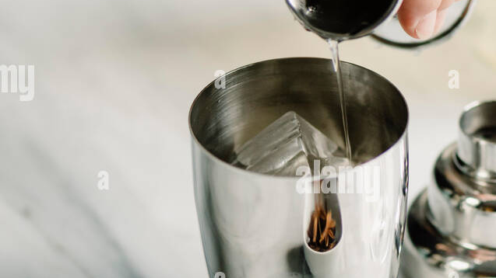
depth at the ice cube in shaker at [286, 147] (mm): 747
which nearer the spot at [237, 13] vs the stainless steel cocktail shaker at [274, 220]: stainless steel cocktail shaker at [274, 220]
estimated depth of the spot at [237, 203] (mm): 713
d(the stainless steel cocktail shaker at [274, 220], the ice cube in shaker at [286, 147]) (mm): 46
the spot at [367, 209] depth from viewpoint (mm): 719
